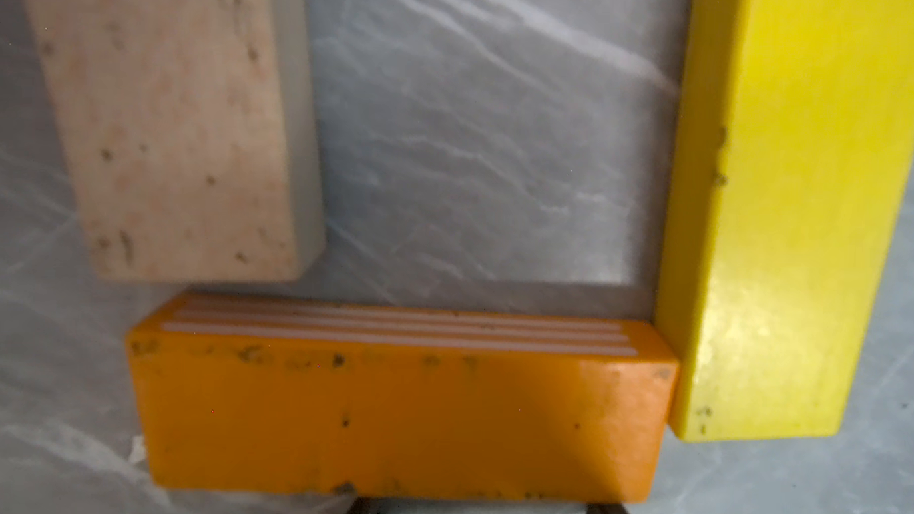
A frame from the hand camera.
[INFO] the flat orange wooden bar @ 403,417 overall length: 9 cm
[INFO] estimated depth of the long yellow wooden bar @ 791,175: 7 cm
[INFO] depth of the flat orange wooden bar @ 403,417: 7 cm
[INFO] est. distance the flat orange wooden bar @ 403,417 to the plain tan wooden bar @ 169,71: 6 cm
